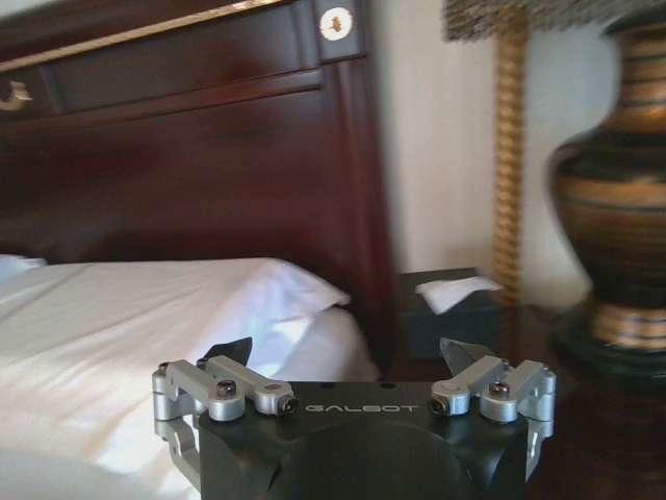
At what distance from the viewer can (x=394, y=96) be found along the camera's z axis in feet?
2.418

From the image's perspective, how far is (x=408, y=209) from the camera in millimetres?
813

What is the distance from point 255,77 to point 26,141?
627 mm

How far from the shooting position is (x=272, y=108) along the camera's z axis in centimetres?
73.4

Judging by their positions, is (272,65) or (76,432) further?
(272,65)

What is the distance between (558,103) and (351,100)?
1.160 feet

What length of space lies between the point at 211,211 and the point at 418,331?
528 millimetres

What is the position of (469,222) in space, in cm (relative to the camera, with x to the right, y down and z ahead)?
(27.6, -5.9, 79.3)

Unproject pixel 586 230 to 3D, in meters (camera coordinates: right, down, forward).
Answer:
(0.282, -0.024, 0.442)

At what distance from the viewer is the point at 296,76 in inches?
27.43

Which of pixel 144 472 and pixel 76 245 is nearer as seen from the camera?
pixel 144 472

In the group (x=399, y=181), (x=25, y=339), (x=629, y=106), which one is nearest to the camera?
(x=629, y=106)

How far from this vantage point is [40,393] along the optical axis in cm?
53.7

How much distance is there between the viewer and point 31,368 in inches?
22.18

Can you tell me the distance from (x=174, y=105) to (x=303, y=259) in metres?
0.396

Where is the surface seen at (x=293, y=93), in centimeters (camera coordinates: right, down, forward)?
(-6.0, -27.9, 71.2)

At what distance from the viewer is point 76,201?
3.241 feet

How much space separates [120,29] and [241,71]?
260 mm

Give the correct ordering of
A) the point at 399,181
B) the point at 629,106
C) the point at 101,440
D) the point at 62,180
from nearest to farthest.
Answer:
the point at 629,106 → the point at 101,440 → the point at 399,181 → the point at 62,180

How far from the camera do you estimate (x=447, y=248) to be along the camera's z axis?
821mm

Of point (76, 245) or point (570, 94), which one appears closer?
point (570, 94)

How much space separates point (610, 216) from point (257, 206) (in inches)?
23.68

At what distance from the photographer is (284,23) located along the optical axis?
26.45 inches
